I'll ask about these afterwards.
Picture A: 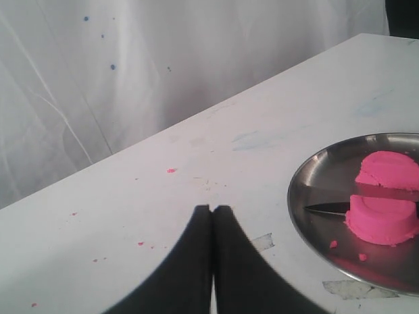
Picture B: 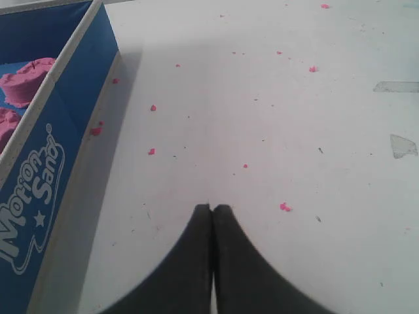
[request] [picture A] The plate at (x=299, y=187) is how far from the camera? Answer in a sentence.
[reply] Measured from the camera, the plate at (x=299, y=187) is 45.7 cm away.
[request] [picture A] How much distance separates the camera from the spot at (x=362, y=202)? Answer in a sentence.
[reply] The spot at (x=362, y=202) sits 36.6 cm from the camera.
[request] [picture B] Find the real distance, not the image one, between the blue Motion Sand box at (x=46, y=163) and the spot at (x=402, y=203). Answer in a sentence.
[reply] Measured point to point, the blue Motion Sand box at (x=46, y=163) and the spot at (x=402, y=203) are 28.9 cm apart.
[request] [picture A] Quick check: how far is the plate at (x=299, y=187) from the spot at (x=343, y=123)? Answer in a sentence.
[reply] From the plate at (x=299, y=187) to the spot at (x=343, y=123) it is 17.9 cm.
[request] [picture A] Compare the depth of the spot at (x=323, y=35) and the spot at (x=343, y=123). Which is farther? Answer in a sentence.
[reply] Between the spot at (x=323, y=35) and the spot at (x=343, y=123), the greater distance from the camera belongs to the spot at (x=323, y=35).
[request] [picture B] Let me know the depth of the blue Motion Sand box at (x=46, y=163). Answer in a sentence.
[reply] The blue Motion Sand box at (x=46, y=163) is at a depth of 26.9 cm.
